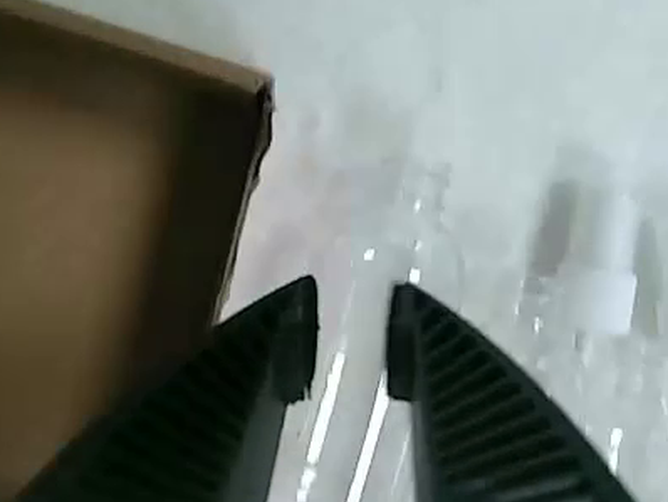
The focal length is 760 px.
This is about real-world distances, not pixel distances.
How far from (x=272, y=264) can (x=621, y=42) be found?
0.404 feet

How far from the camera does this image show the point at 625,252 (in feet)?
0.743

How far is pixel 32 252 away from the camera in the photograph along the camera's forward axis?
0.713 ft

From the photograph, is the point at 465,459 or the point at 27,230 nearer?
the point at 465,459

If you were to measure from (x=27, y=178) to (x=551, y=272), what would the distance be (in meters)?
0.155

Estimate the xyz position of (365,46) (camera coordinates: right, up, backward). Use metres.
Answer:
(0.009, 0.060, -0.221)

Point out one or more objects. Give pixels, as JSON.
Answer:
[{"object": "clear topless bottle", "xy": [410, 219]}]

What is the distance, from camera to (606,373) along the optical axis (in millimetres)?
234

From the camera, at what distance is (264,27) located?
8.64 inches

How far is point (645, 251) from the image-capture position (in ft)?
0.753

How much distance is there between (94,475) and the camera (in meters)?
0.093

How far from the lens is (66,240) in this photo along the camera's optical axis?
217 millimetres

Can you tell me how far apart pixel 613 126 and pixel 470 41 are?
0.050 m

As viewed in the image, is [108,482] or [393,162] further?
[393,162]

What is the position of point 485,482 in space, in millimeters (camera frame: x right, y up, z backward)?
(18, -28, -93)

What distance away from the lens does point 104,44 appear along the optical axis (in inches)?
8.38

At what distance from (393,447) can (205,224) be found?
0.287ft
